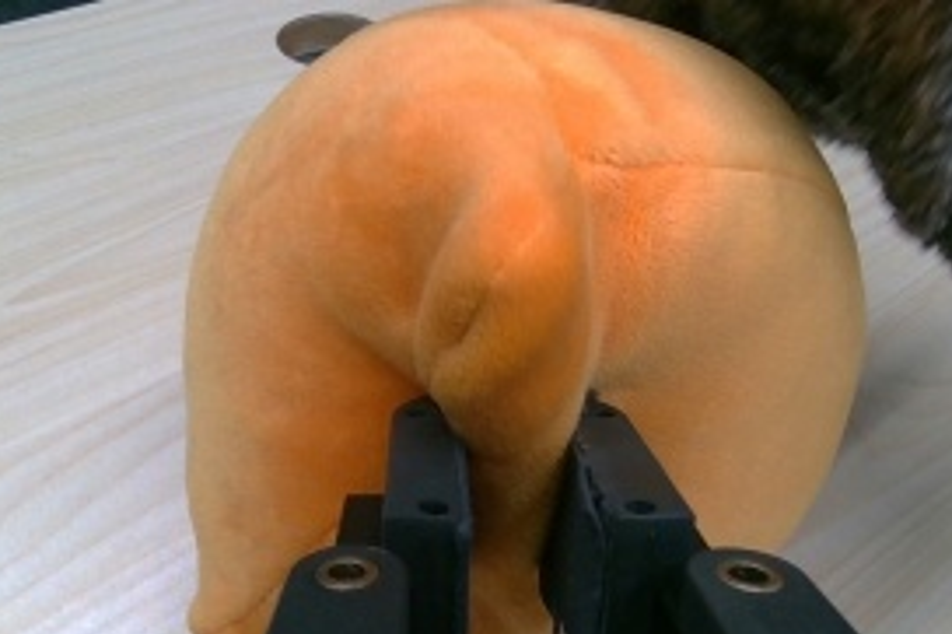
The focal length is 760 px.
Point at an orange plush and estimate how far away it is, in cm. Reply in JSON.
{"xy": [526, 222], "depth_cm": 7.9}
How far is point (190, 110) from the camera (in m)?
0.301
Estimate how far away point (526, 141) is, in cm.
8.4
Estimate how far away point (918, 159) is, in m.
0.121
